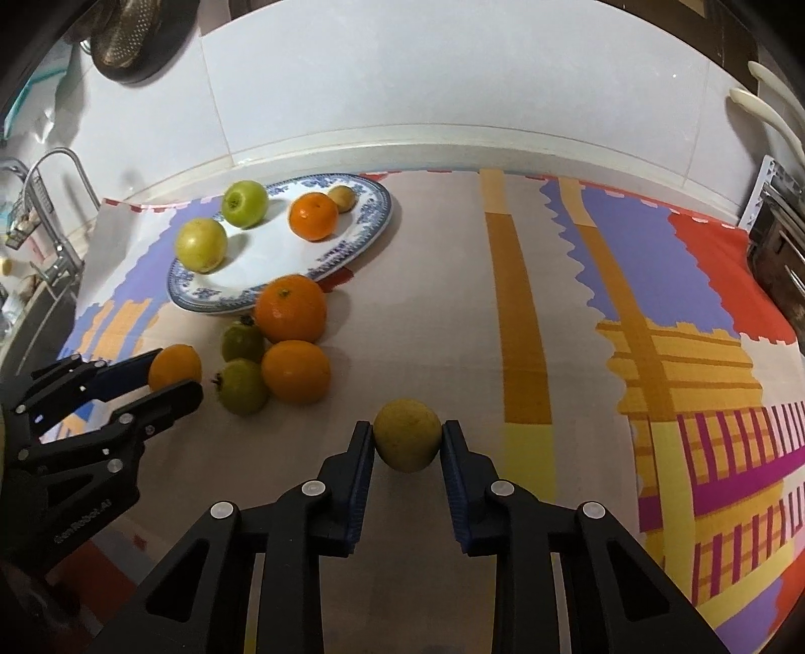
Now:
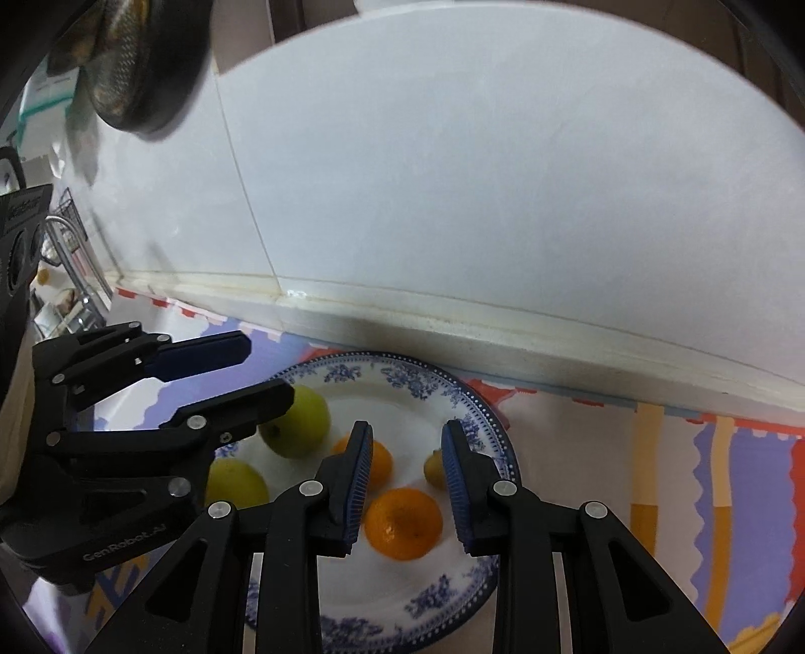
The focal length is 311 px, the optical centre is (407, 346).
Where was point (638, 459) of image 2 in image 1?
[485, 191]
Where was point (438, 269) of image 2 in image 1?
[329, 113]
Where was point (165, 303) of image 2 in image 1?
[140, 209]
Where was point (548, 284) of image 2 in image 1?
[391, 104]
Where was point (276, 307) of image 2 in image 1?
[230, 172]
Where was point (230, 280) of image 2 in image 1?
[194, 172]
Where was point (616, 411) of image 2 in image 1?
[462, 172]
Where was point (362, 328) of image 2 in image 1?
[288, 164]
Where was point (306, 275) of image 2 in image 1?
[251, 144]
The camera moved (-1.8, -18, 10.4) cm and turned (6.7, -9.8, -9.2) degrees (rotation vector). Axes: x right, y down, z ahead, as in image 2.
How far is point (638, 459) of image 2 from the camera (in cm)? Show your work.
In image 1: (485, 191)
Lens distortion: too large to triangulate
Estimated depth ≈ 16.1 cm
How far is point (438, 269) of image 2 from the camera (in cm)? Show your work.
In image 1: (329, 113)
Lens distortion: too large to triangulate
Estimated depth ≈ 19.4 cm
